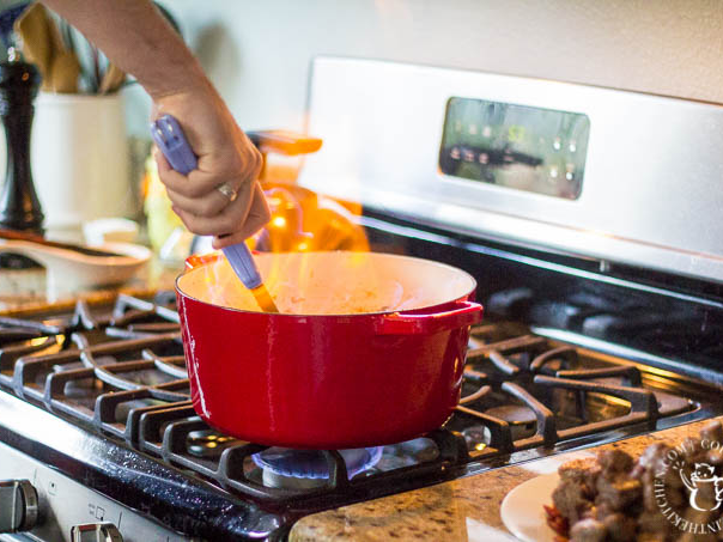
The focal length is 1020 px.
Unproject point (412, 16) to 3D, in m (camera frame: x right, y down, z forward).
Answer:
(0.07, -0.33, 1.31)

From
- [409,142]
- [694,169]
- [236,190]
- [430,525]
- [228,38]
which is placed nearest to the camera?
[430,525]

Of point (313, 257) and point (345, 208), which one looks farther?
point (345, 208)

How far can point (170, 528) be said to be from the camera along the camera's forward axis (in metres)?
0.74

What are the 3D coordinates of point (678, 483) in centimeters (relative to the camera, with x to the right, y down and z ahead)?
(20, 13, 63)

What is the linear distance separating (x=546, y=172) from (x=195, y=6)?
74cm

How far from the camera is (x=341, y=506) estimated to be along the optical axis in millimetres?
715

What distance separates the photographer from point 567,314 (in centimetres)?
118

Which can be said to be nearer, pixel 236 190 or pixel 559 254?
pixel 236 190

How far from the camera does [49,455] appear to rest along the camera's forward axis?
2.83ft

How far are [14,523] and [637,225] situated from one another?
2.25ft

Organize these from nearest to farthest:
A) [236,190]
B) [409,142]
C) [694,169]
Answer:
[236,190] < [694,169] < [409,142]

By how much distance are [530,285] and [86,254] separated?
1.99ft

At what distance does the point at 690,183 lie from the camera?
1043 mm

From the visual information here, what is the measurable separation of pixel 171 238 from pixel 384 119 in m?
0.42

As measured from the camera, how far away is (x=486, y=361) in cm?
110

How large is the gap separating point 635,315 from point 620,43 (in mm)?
296

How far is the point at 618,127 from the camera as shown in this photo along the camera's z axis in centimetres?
109

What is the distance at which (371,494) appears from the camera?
0.75 m

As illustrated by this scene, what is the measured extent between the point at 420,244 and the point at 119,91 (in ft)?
2.23

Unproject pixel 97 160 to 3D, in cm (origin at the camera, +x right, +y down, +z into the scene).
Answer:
(-44, -18, 168)

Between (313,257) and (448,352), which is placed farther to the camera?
(313,257)

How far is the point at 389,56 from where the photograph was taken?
1.35 m
